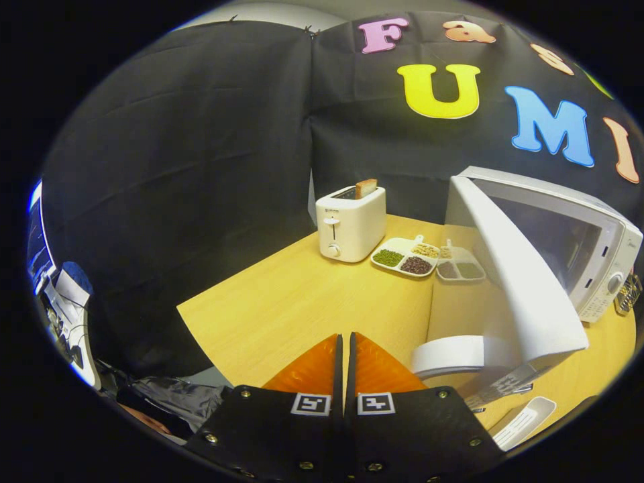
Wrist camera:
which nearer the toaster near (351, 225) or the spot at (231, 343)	the spot at (231, 343)
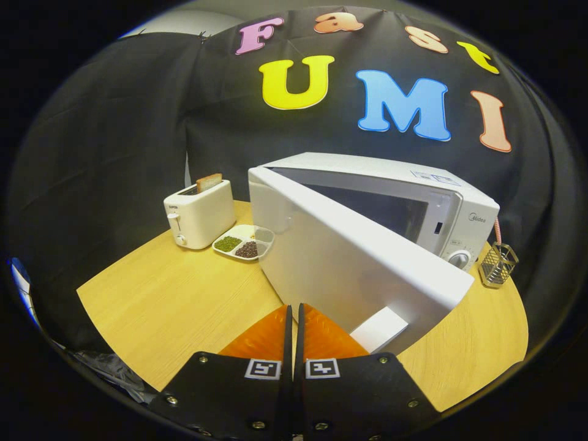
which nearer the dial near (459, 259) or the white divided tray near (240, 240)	the dial
